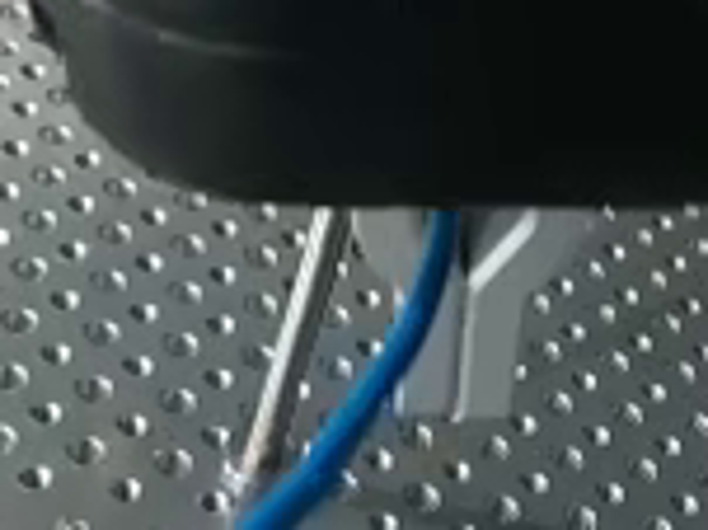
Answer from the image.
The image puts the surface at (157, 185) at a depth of forty centimetres.
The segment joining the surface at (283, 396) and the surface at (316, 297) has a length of three centimetres.
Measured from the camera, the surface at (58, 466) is thirty-two centimetres away.
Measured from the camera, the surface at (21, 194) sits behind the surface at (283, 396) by eight centimetres.
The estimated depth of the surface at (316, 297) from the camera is twenty-nine centimetres.
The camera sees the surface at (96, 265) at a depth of thirty-seven centimetres.
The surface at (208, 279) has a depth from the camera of thirty-eight centimetres.
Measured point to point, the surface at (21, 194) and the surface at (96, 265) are three centimetres apart.
